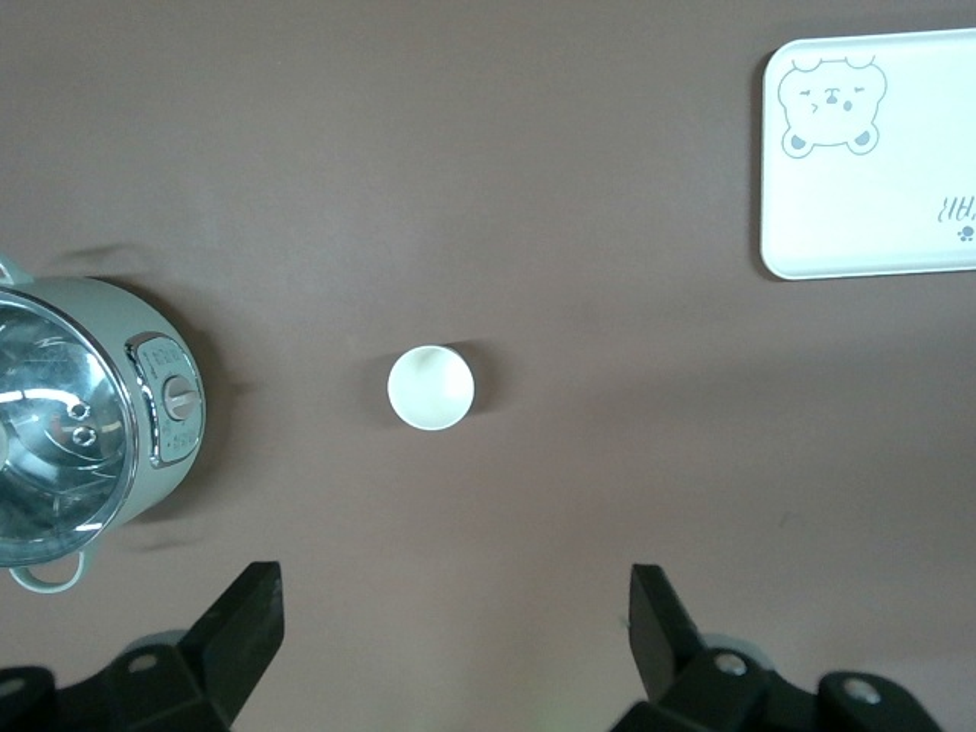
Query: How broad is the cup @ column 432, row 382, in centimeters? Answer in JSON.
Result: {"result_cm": 8.1}
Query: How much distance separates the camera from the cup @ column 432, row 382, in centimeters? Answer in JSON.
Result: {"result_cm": 58.9}
